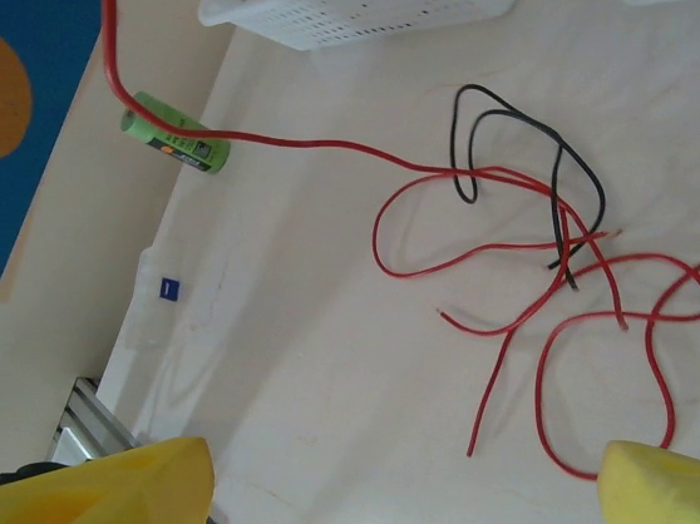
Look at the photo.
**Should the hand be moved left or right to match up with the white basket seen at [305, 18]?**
Left.

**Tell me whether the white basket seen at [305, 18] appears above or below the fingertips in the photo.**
Above.

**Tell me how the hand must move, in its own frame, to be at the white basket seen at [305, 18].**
8.8 cm to the left, 9.0 cm up and 42.0 cm forward.

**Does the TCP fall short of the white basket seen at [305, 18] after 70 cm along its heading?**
No.

